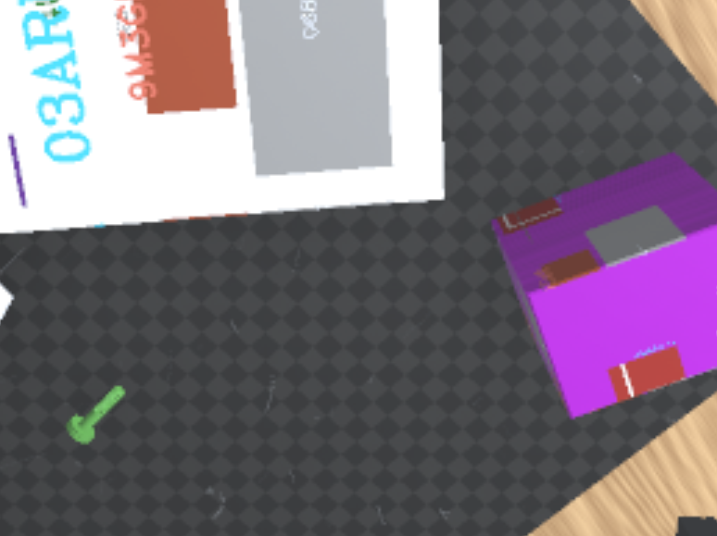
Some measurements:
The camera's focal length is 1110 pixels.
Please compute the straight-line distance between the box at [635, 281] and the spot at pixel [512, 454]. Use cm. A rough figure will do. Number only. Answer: 13
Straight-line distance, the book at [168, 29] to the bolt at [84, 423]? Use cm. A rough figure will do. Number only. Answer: 17
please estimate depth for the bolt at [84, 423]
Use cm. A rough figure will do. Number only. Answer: 44
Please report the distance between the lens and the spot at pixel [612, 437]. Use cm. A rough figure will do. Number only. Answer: 46
